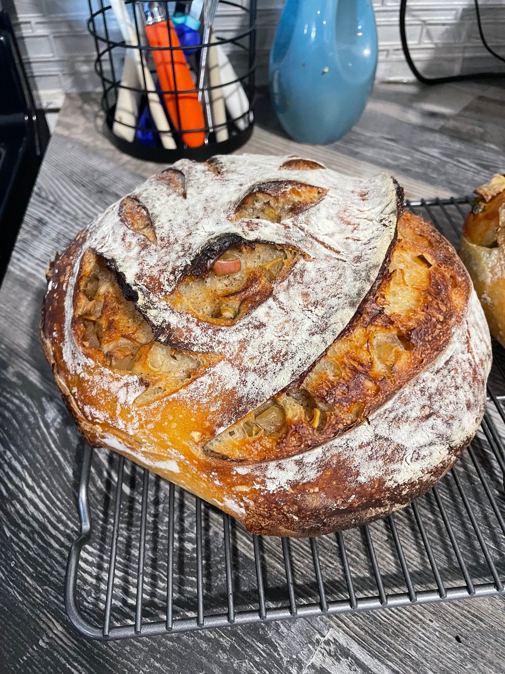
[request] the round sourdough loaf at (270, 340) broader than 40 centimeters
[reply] no
